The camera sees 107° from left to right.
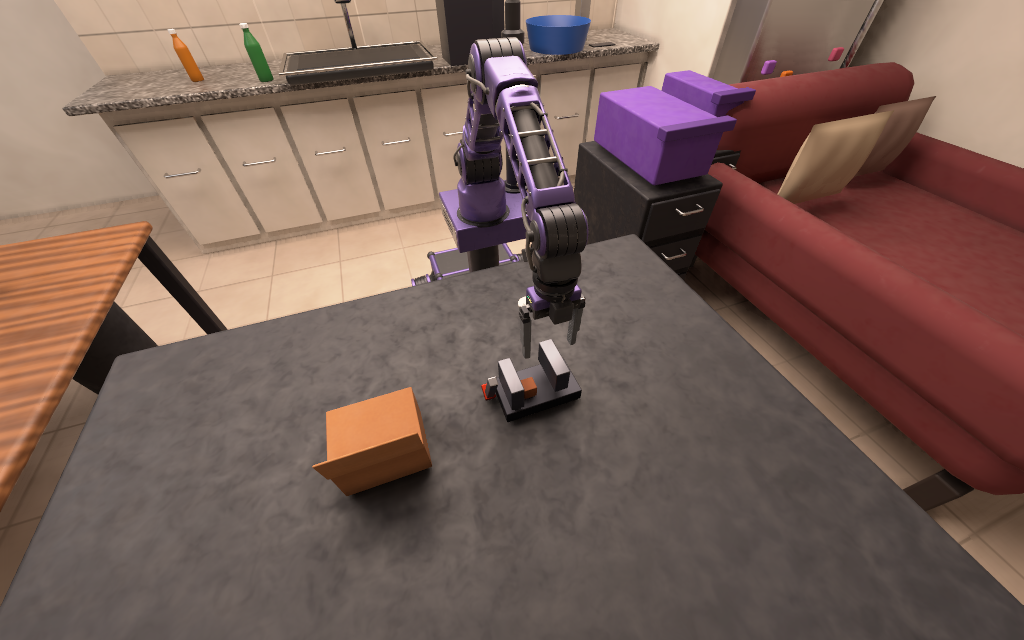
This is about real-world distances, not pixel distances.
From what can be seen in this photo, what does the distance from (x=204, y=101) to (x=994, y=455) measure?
3.49 metres

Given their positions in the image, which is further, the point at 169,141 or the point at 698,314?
the point at 169,141

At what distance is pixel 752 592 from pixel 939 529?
1.117ft

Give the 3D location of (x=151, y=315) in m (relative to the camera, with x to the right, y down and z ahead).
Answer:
(-2.006, -0.025, 2.101)

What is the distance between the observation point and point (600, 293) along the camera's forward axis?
993mm

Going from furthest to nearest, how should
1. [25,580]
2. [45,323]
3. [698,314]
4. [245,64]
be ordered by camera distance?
[245,64] > [45,323] > [698,314] > [25,580]

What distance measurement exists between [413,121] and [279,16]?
91.8 centimetres

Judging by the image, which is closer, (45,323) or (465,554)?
(465,554)

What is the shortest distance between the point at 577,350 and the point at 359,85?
2.16 m

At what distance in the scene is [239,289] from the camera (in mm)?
2242

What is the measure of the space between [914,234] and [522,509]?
7.245 ft

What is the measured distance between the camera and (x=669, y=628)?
20.51 inches

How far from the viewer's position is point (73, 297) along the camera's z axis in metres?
1.09

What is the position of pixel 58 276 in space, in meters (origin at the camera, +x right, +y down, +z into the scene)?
(-1.388, -0.133, 1.156)

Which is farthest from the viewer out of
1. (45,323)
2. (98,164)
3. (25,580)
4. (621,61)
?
(98,164)

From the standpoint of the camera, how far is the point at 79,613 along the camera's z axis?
54.2 centimetres

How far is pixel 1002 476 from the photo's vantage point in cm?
109.7

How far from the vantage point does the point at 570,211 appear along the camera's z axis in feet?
1.62

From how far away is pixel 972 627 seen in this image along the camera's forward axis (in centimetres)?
51.7

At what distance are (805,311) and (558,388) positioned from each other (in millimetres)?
1365

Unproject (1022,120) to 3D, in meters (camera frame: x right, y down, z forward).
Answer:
(2.491, -0.974, 1.842)

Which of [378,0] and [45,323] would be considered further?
[378,0]

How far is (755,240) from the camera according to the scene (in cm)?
161.1
